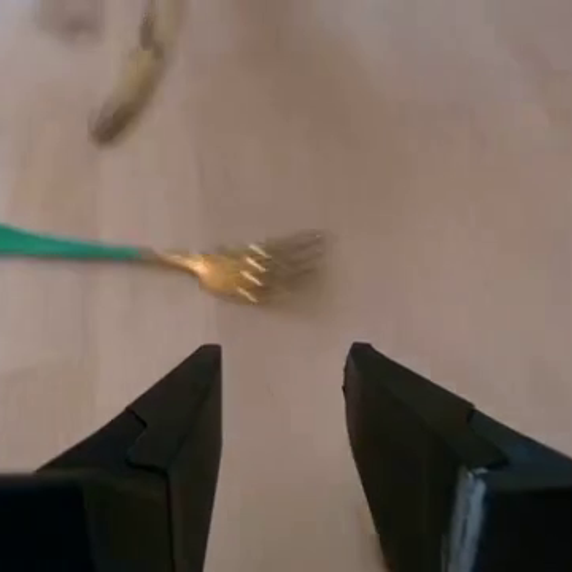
> How far does the TCP still need to travel forward to reach the level of the fork at pixel (131, 251)?
11 cm
> how far sideways is the fork at pixel (131, 251) from the tool tip
6 cm to the left
